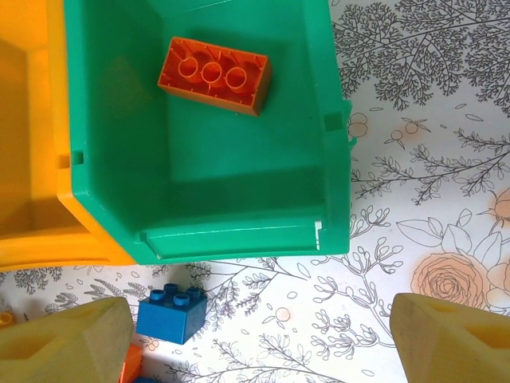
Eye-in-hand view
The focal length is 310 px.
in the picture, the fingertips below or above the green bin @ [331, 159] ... below
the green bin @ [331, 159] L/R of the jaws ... right
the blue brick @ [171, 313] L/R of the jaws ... left
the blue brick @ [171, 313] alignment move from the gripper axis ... left 0.05 m; down 0.07 m
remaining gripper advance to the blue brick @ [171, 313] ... 0.06 m
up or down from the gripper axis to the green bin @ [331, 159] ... up
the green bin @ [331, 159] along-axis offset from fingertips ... 0.04 m
